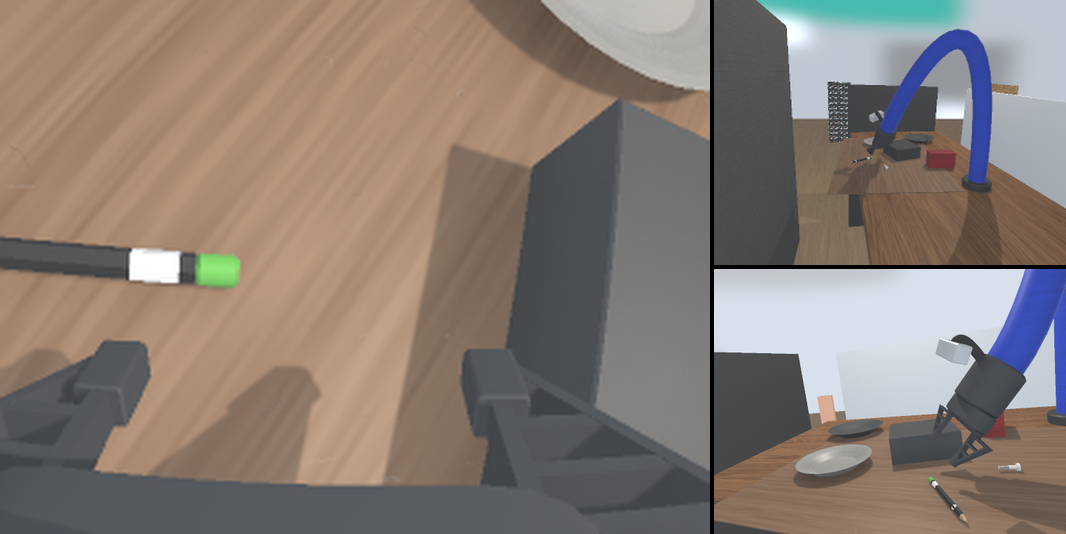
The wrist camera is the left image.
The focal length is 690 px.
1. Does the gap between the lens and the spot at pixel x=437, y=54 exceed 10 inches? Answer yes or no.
no
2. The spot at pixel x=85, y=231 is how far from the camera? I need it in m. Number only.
0.163
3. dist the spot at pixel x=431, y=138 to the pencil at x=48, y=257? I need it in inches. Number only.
4.3
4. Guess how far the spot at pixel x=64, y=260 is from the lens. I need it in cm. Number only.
15.3
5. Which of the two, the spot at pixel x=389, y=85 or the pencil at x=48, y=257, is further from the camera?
spot at pixel x=389, y=85
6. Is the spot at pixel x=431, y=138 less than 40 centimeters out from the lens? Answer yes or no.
yes
